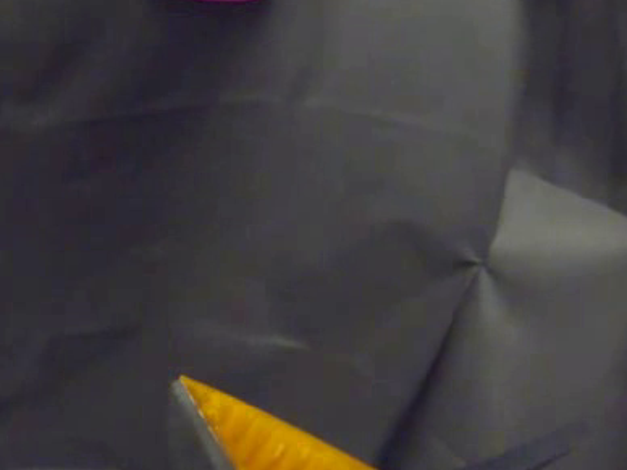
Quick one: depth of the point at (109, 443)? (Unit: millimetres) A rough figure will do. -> Depth: 762 millimeters.
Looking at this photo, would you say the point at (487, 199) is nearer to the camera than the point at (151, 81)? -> no
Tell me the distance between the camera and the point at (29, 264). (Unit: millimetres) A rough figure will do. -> The camera is 532 millimeters from the point at (29, 264).
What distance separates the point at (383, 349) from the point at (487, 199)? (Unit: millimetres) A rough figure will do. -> Best guess: 255 millimeters.
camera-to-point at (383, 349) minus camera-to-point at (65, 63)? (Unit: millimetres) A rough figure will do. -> The point at (383, 349) is 257 millimeters farther back.
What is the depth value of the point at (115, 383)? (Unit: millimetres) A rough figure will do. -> The camera is 692 millimeters from the point at (115, 383).
